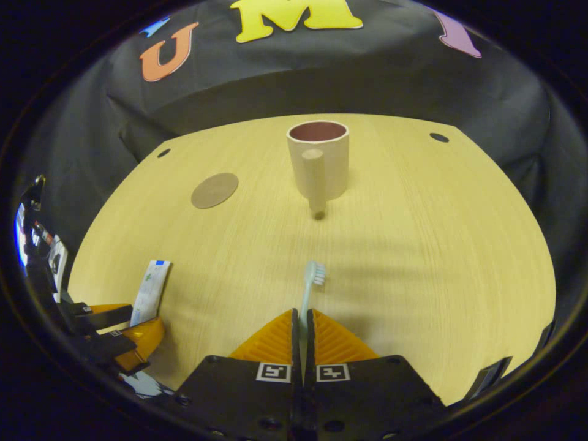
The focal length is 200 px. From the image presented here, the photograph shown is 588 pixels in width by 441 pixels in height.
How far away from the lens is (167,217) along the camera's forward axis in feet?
1.020

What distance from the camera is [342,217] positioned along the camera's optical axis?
252 millimetres

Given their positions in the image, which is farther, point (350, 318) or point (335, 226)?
point (335, 226)

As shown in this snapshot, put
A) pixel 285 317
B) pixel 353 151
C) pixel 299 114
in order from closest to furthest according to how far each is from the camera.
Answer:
pixel 285 317 → pixel 353 151 → pixel 299 114

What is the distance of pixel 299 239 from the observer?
0.787ft

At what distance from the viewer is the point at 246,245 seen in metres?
0.245

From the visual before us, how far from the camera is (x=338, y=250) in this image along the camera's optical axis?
0.222 metres

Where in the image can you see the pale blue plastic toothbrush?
(309, 283)

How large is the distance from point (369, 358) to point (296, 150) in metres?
0.230

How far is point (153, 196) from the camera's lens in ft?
1.212

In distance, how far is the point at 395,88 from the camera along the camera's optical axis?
0.364m

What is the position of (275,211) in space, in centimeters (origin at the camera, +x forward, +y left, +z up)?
(27.6, 2.7, 1.5)

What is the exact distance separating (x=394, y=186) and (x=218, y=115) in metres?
0.604

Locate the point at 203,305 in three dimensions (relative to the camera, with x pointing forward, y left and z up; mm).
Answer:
(198, 112, -116)

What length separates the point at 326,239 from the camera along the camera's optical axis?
23.4cm

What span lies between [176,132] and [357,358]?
88.8cm

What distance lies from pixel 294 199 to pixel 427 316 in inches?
9.72

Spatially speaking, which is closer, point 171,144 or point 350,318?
point 350,318
